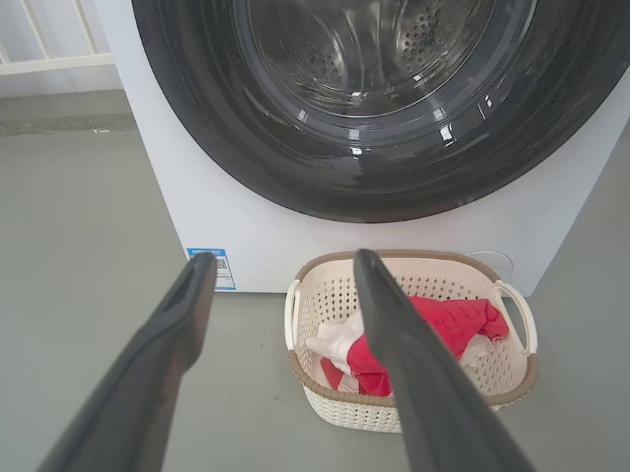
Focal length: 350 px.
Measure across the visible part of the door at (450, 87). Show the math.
Actual span ≈ 47.6 cm
Edges: (161, 87), (613, 87)
Apparent span = 613 − 161 = 452 px
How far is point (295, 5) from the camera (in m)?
0.40
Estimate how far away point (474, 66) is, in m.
0.41
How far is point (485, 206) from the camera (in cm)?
50.0
